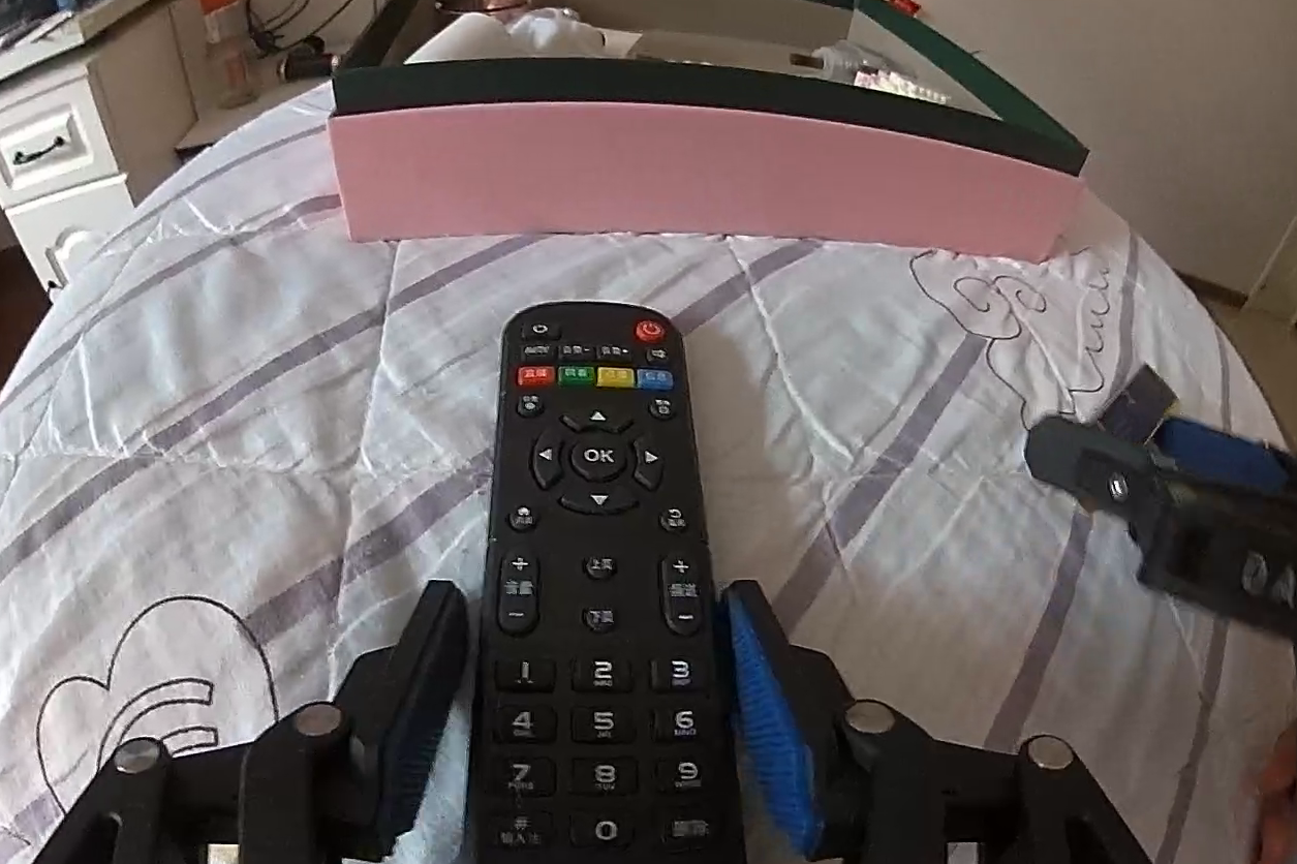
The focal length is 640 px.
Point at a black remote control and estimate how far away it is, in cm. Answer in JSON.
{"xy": [604, 837], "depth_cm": 8.2}
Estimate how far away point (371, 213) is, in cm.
18.3
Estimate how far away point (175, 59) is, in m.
0.75
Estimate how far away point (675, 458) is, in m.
0.13
